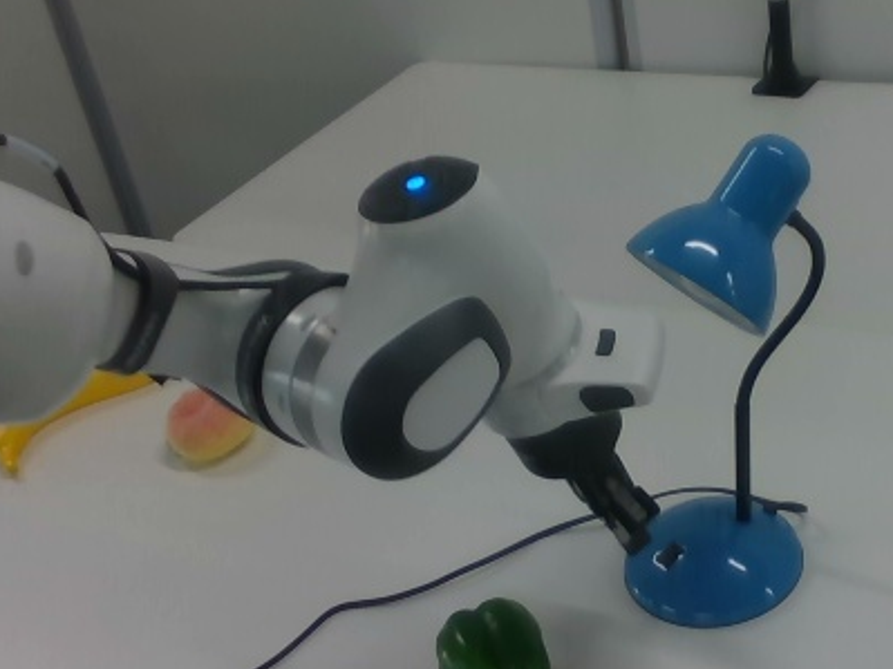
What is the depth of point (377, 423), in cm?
72.0
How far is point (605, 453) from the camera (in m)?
0.88
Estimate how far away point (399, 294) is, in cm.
72.8
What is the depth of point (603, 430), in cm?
87.2
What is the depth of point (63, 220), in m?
0.58
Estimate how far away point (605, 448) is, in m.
0.88
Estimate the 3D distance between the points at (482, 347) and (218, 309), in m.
0.15
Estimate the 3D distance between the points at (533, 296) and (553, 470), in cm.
14.4
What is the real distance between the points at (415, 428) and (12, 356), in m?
0.23
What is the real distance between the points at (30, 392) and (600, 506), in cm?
44.1
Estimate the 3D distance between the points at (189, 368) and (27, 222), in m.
0.21
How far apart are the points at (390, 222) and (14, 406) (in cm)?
22.8
